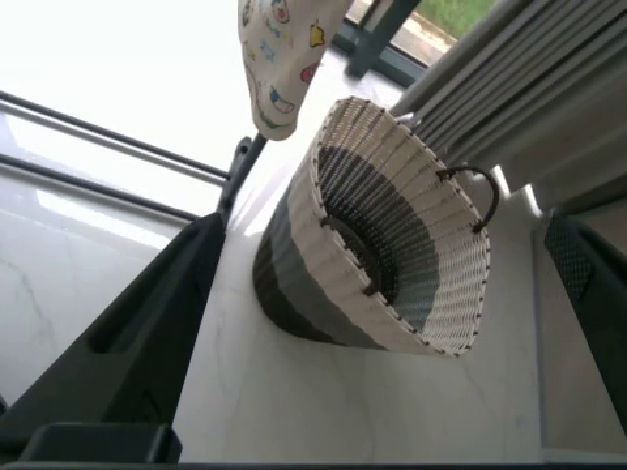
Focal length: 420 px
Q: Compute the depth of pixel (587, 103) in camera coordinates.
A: 45.5 inches
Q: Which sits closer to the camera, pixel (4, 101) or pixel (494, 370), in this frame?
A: pixel (4, 101)
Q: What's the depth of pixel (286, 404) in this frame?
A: 40.0 inches
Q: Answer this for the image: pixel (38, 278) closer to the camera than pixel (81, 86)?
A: yep
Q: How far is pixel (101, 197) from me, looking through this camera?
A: 39.6 inches
